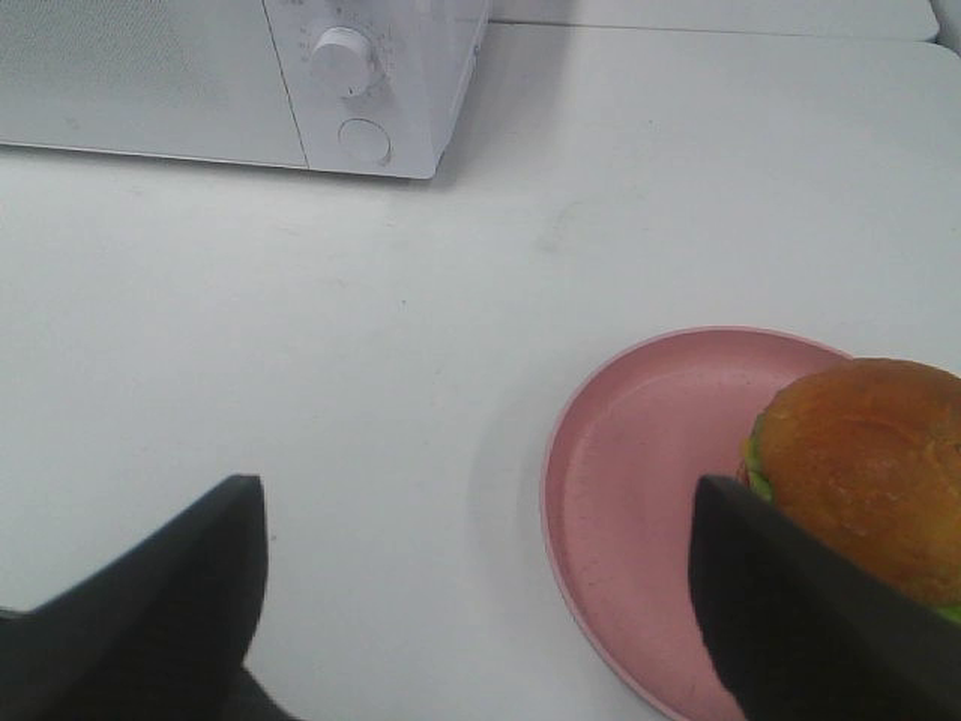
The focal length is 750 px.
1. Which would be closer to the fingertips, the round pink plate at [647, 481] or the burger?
The burger
